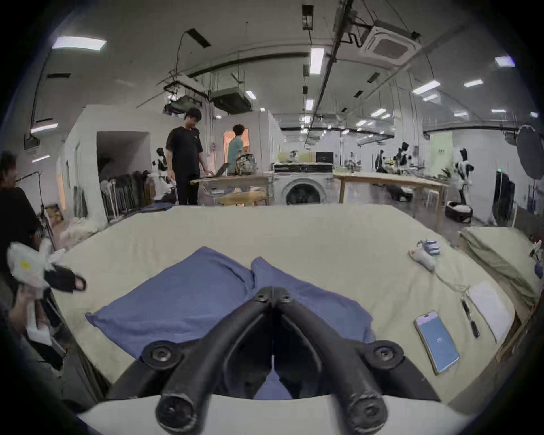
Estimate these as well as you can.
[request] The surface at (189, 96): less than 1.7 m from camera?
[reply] no
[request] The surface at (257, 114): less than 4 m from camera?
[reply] no
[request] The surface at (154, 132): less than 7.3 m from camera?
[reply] yes
